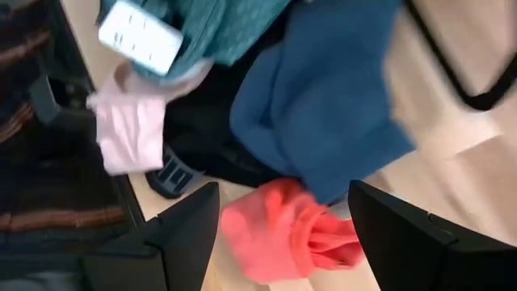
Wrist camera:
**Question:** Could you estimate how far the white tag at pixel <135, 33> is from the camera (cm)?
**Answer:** 19.3

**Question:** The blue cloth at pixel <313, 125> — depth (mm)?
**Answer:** 181

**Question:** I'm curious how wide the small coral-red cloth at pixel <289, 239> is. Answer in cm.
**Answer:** 9.2

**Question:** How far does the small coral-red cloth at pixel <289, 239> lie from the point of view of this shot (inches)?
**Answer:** 7.8

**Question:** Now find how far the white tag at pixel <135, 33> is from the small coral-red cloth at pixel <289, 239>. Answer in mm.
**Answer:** 193

